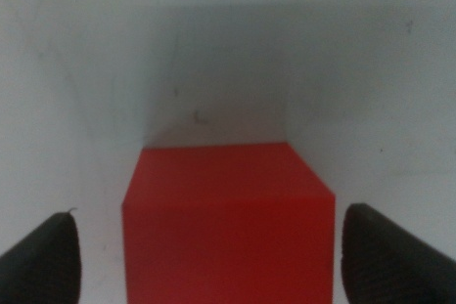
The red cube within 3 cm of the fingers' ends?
Yes
